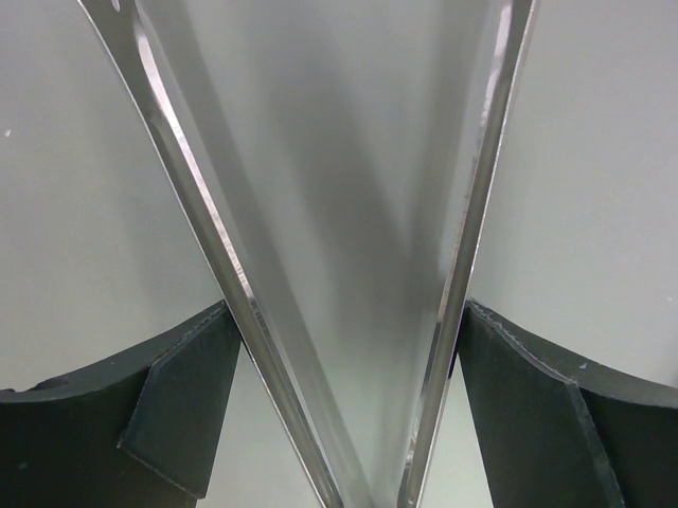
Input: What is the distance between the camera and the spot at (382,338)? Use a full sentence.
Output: The camera sees the spot at (382,338) at a depth of 149 millimetres.
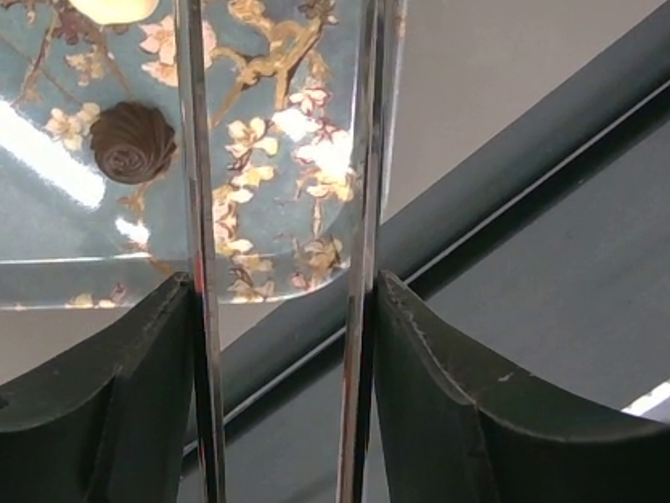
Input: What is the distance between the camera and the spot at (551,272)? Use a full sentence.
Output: The camera sees the spot at (551,272) at a depth of 279 millimetres.
